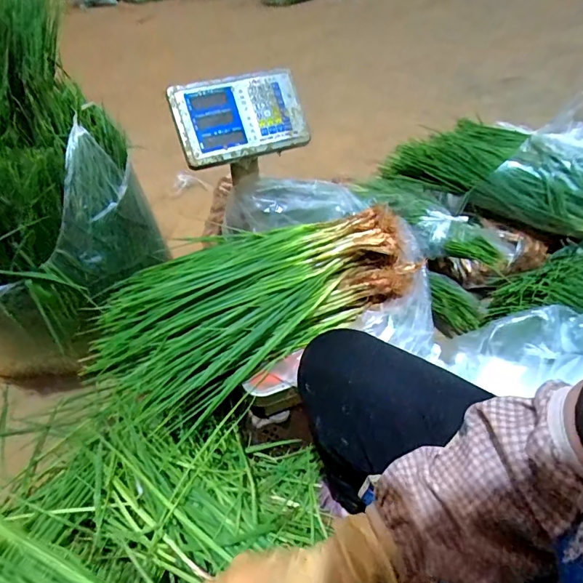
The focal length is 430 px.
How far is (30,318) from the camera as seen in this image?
70.4 cm

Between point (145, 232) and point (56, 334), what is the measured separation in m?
0.243

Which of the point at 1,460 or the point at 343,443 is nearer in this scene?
the point at 343,443

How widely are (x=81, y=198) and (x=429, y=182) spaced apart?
0.754 meters

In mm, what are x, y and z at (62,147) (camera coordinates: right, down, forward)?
(-361, -226, 677)

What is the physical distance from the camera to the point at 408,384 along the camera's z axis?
501 millimetres

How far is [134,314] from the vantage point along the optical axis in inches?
29.45

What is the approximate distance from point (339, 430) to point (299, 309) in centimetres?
25.8

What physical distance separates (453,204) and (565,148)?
253 millimetres

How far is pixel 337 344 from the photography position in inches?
20.70

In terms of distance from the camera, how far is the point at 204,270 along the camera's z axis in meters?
0.761

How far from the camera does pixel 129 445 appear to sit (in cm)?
68.2

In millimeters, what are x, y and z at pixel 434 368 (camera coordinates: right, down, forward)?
(169, 91, 509)

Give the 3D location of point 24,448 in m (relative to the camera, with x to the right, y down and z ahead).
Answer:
(-0.545, 0.321, 0.878)

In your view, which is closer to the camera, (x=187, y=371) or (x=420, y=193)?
(x=187, y=371)

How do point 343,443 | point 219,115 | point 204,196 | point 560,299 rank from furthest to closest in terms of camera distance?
point 204,196, point 560,299, point 219,115, point 343,443

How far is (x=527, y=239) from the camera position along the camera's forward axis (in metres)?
1.025

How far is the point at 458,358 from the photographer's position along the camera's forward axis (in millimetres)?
827

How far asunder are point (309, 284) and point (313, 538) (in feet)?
1.293

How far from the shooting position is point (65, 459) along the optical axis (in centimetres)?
84.5

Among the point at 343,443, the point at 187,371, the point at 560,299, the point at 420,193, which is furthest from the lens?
the point at 420,193

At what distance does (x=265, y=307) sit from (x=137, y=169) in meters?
1.044

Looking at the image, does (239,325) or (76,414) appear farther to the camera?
(76,414)
